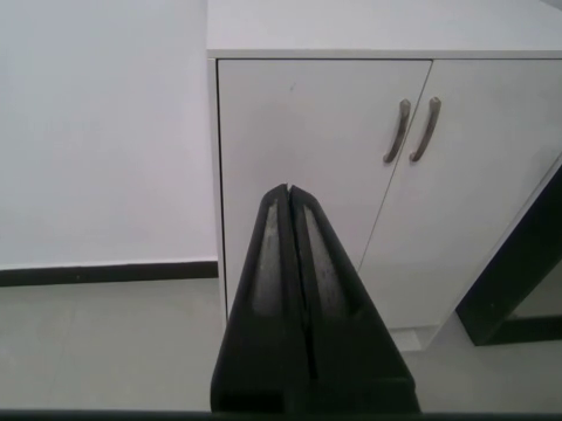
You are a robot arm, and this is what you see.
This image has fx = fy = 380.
How much extra distance from the camera does the point at (100, 164) have compared with the point at (516, 75)?
With the point at (516, 75) set to zero depth, the point at (100, 164) sits at 33.1 cm.
What is the distance between the camera and the handles at pixel (401, 131)?
The handles at pixel (401, 131) has a depth from the camera of 50.9 cm.
If you stretched a string from the handles at pixel (401, 131) straight to the point at (100, 164), how long would it be?
As the crow flies, the handles at pixel (401, 131) to the point at (100, 164) is 63.5 cm.
Which sits in front relative to the camera, the point at (125, 284) or the point at (460, 96)?
The nearer to the camera, of the point at (125, 284) and the point at (460, 96), is the point at (460, 96).
What's the as-the-crow-flies distance from the point at (125, 284) to the point at (82, 137)?
distance from the point at (125, 284) to the point at (82, 137) is roughly 48.9 cm
